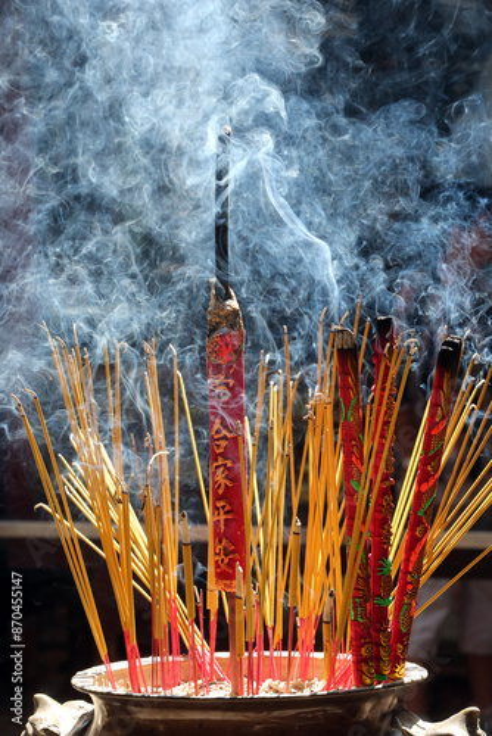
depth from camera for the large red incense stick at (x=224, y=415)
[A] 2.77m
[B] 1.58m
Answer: [B]
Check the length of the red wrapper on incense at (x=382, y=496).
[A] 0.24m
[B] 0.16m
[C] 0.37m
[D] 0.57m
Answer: [C]
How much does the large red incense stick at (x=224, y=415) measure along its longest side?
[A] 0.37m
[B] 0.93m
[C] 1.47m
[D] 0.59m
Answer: [D]
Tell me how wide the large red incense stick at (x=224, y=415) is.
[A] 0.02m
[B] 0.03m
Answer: [B]
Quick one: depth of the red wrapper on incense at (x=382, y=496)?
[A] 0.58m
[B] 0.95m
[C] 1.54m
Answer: [C]
